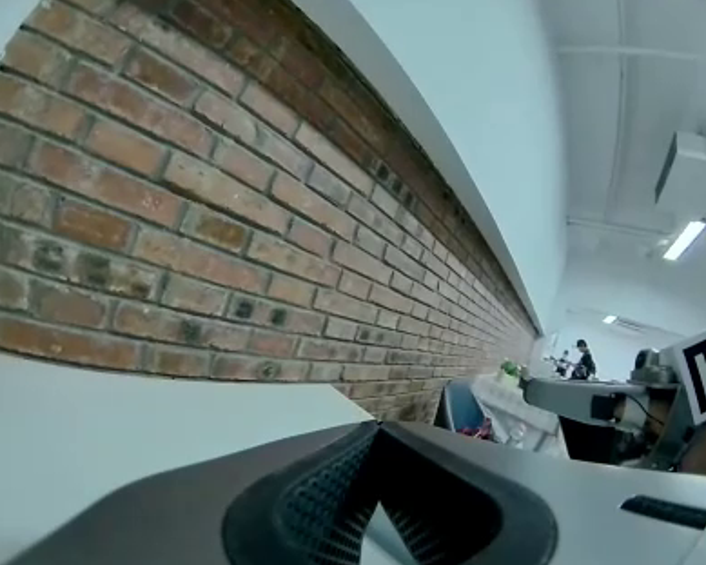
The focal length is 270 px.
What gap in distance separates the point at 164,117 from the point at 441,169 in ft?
2.295

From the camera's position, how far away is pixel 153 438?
27.5 cm

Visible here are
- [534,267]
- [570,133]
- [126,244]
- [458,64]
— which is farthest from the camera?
[570,133]

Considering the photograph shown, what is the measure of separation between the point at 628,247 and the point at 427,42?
5.016 m

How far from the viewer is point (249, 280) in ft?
1.657

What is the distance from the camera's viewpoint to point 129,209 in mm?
340

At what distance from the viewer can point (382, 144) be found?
658 mm

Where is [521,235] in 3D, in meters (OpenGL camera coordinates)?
(0.894, 0.258, -1.297)

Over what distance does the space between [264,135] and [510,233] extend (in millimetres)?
1113

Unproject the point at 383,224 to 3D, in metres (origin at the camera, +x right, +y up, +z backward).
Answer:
(0.083, 0.159, -0.735)

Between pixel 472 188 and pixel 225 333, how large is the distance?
778 millimetres

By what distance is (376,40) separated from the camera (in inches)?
15.50

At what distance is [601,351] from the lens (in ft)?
13.511

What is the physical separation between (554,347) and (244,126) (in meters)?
6.060

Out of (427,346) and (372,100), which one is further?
(427,346)

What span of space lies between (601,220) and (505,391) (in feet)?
11.082

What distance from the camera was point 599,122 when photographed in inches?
71.94

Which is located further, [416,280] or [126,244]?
[416,280]

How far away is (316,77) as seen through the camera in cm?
48.9

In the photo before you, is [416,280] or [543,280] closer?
[416,280]

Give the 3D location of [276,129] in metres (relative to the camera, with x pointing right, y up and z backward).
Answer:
(-0.144, 0.283, -0.469)

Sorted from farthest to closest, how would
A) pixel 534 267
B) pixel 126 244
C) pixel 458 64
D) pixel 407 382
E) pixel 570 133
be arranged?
1. pixel 570 133
2. pixel 534 267
3. pixel 407 382
4. pixel 458 64
5. pixel 126 244

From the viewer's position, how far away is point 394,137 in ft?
2.241
